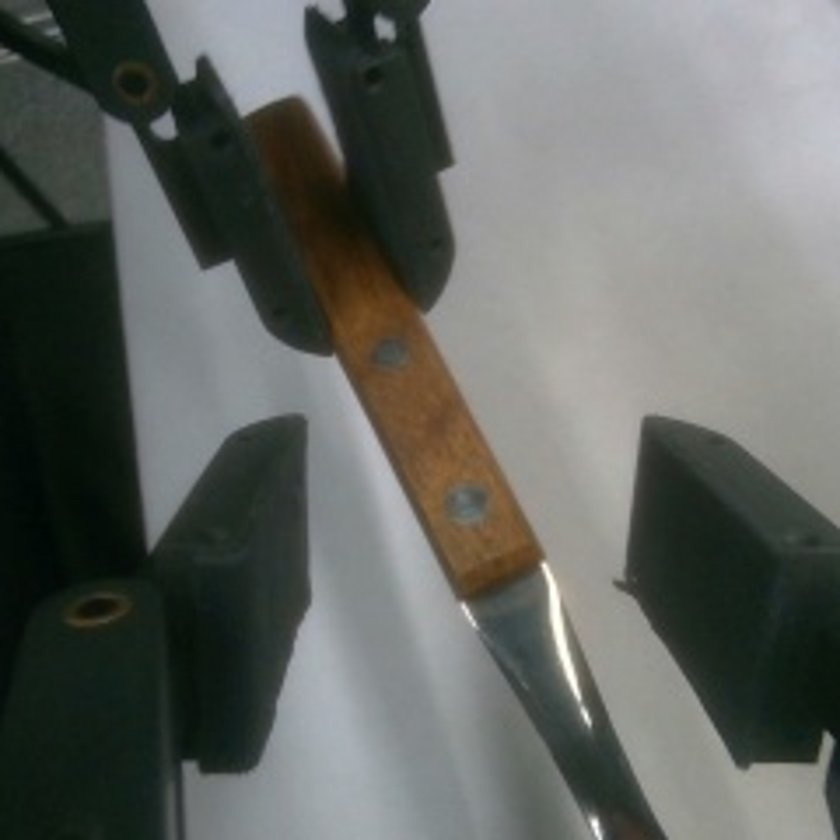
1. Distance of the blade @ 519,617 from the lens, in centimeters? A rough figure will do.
10 centimeters
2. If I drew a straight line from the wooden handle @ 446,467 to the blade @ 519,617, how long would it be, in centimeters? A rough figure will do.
2 centimeters
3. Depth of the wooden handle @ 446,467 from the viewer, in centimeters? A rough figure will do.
11 centimeters
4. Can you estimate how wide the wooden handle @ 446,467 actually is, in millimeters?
14 millimeters
